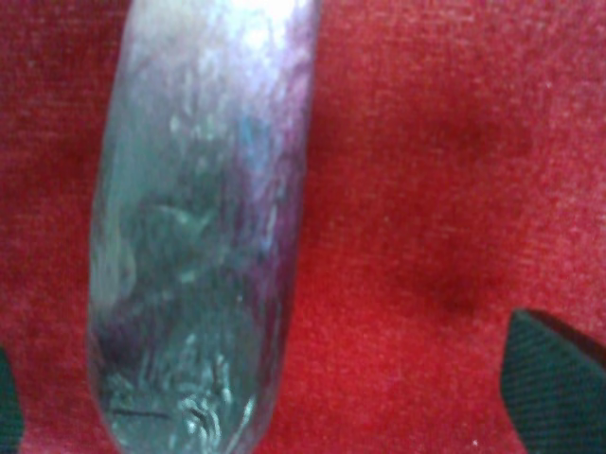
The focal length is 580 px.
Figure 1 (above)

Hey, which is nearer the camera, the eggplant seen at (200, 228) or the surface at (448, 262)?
the eggplant seen at (200, 228)
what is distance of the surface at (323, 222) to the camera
about 143 millimetres
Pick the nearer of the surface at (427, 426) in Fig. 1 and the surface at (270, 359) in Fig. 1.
the surface at (270, 359) in Fig. 1
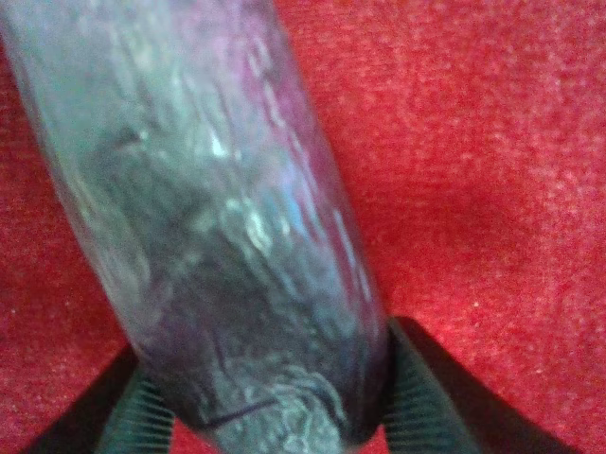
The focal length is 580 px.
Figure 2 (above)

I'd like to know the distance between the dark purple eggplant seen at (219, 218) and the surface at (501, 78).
about 61 millimetres
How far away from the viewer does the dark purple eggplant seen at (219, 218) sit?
about 87 millimetres
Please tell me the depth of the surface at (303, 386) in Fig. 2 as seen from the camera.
about 99 millimetres
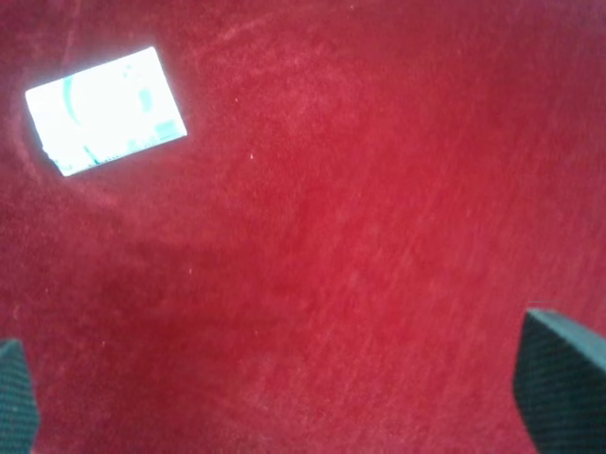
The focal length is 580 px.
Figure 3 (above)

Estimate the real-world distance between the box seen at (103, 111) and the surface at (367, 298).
about 252 millimetres
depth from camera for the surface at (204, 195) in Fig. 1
about 105 millimetres
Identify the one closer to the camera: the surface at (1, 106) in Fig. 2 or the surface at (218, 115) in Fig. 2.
the surface at (218, 115) in Fig. 2
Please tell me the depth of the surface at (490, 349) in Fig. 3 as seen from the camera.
about 404 millimetres
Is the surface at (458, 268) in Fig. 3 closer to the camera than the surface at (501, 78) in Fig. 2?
no
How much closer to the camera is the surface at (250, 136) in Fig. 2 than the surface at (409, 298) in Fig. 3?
338 millimetres
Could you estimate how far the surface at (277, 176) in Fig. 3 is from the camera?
about 476 millimetres
